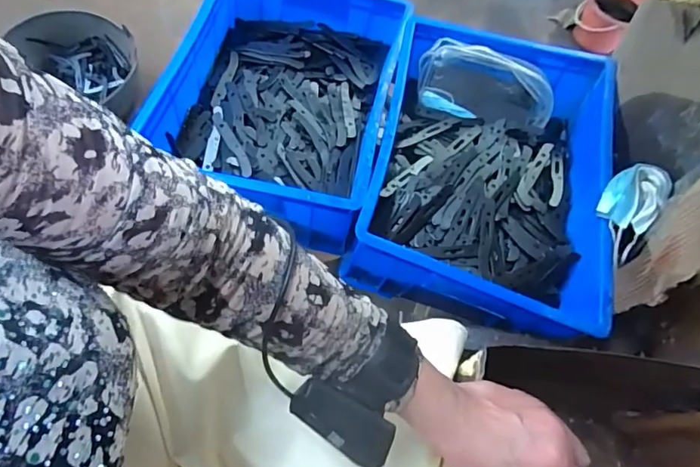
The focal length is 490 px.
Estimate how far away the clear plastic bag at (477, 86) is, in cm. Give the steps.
Endpoints: (418, 70), (553, 99)
Physical size: about 20.7 cm
Apparent size = sqrt((553 - 418)^2 + (99 - 70)^2) = 138 px
Depth = focal length * physical size / apparent size = 490 * 20.7 / 138 = 73.5 cm
